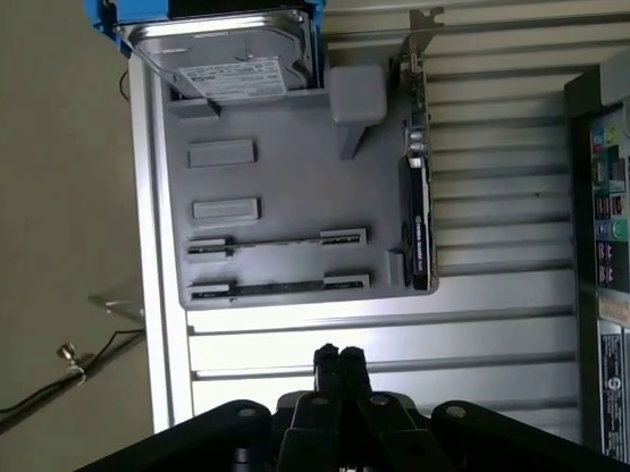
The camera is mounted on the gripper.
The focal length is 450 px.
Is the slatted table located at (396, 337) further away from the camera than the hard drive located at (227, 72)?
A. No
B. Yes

B. Yes

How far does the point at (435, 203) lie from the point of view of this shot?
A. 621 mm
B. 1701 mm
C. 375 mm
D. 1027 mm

C. 375 mm

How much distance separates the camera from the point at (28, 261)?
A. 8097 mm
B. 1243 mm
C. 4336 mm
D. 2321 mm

B. 1243 mm

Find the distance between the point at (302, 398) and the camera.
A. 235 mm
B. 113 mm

B. 113 mm

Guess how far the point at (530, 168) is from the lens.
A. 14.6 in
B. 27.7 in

A. 14.6 in

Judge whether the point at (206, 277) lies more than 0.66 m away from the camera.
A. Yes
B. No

B. No

